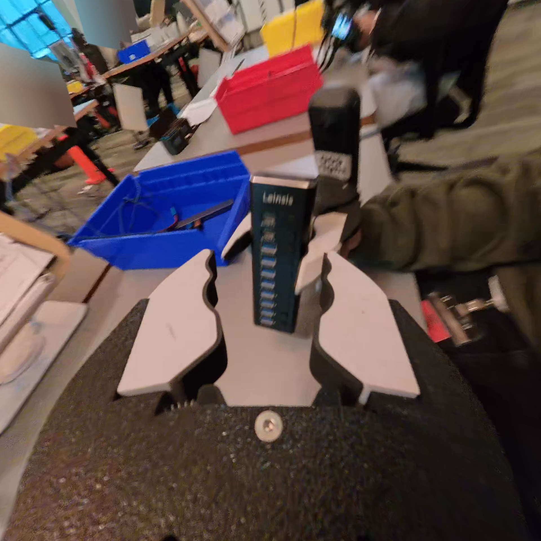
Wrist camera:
Q1. How far off is the point at <406, 159> from whoever took this picture?
A1. 1.48 metres.

Q2. Out of the point at <238, 48> and the point at <31, 363>, which one is the farther away?
A2. The point at <238, 48>.

Q3. Check whether the distance from the camera to the point at <77, 170> exceeds 1 metre.
A3. Yep.

Q4. closer to camera: the point at <145, 7> or the point at <485, 392>?
A4. The point at <485, 392>.

Q5. How far does the point at <502, 290> lie from the point of view of this shot?
A5. 0.27 metres.

Q6. dist the point at <145, 7> to the point at <238, 48>?
A6. 3.26 metres.

